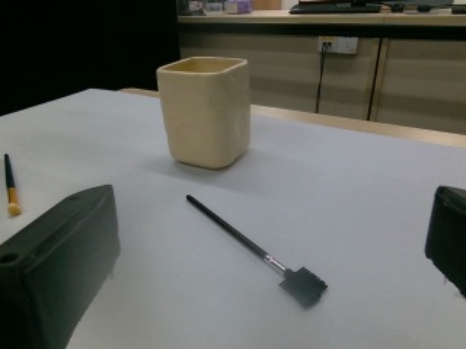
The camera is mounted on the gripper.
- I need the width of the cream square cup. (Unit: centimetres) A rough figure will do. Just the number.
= 10
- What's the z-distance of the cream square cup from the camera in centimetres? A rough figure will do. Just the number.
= 31
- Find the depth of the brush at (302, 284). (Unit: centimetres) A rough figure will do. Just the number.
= 21
